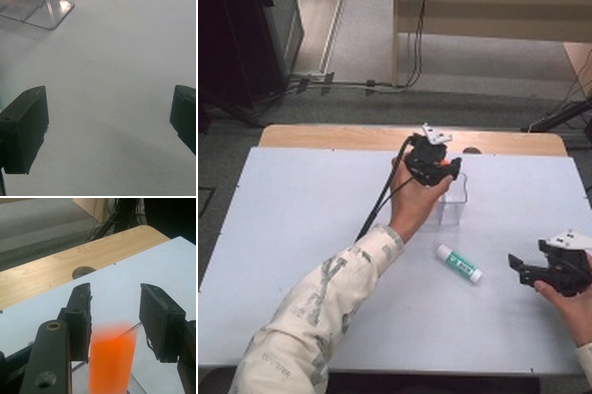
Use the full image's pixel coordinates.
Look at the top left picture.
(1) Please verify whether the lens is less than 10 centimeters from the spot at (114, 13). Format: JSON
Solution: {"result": false}
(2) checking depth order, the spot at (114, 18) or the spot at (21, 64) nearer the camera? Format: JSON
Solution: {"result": "spot at (21, 64)"}
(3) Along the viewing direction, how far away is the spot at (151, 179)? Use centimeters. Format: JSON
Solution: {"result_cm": 12.4}
